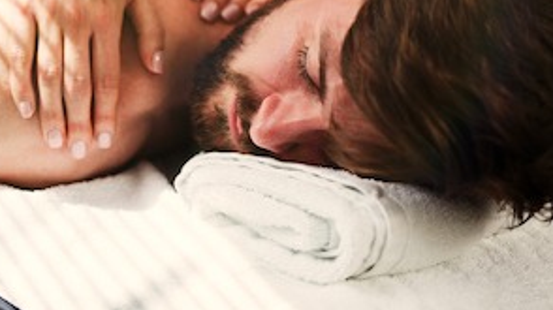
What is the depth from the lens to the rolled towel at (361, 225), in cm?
79.3
